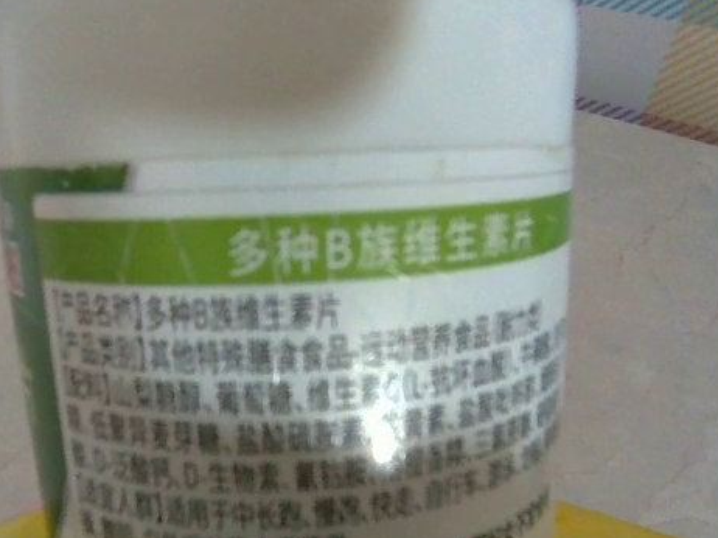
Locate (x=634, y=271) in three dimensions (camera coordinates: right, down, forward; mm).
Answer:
(182, 2, 420)

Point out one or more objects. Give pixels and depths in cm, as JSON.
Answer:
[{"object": "bottle", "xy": [286, 303], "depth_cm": 4.5}]

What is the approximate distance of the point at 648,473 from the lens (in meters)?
0.299

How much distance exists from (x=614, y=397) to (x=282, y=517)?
325mm

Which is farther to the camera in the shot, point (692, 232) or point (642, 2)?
point (642, 2)

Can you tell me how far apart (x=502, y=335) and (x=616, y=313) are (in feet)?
1.204

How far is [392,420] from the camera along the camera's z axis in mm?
47

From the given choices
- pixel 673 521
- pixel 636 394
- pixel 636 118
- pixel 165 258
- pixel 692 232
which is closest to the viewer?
pixel 165 258

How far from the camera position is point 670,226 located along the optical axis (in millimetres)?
464

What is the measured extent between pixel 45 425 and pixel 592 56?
681mm

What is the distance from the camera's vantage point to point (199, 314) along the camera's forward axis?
0.045 meters

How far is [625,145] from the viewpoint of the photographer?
556 mm

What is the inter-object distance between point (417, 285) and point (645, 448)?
1.015ft

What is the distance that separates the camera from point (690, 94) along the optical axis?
60.9 centimetres

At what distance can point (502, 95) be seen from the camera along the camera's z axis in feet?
0.164

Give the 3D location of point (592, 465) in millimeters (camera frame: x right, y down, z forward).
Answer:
(112, 95, 301)

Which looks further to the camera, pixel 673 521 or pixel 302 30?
pixel 673 521

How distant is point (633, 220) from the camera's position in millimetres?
467
